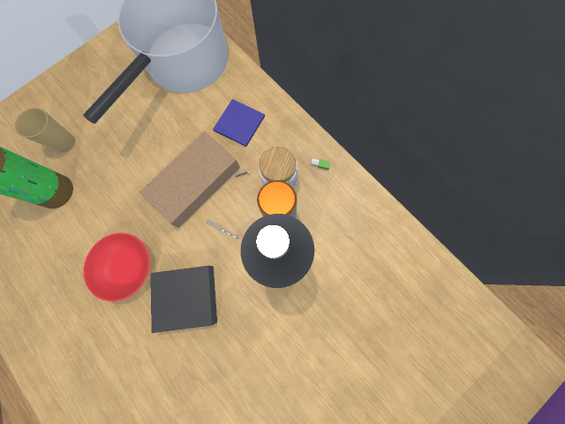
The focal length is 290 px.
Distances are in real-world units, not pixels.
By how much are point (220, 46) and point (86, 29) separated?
39.9cm

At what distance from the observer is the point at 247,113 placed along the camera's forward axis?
0.635 m

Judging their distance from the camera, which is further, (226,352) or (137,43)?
(137,43)

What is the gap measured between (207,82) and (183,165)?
21.9 centimetres

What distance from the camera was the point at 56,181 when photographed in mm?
573

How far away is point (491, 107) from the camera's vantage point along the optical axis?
549 mm

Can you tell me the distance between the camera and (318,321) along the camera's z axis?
539 mm

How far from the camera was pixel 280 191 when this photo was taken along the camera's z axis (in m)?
0.472

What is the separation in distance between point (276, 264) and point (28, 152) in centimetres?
68.8

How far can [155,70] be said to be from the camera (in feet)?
1.957

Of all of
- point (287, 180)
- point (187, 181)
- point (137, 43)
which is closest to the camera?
point (287, 180)

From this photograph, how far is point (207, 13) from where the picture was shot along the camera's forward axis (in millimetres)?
659

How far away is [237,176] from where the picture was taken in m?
0.605

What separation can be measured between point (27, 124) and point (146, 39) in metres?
0.314

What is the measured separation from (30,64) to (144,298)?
65.2 centimetres

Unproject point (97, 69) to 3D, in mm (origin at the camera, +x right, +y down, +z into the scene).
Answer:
(-442, -340, 686)

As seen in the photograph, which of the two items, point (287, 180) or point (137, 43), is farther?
point (137, 43)

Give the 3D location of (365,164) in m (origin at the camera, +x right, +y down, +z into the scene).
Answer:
(0.322, -0.182, 1.108)

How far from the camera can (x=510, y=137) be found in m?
0.560

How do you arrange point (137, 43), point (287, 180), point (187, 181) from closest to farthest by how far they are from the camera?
point (287, 180) < point (187, 181) < point (137, 43)

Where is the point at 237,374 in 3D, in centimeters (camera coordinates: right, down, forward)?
(-8.1, 29.6, 52.3)

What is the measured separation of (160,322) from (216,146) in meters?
0.348
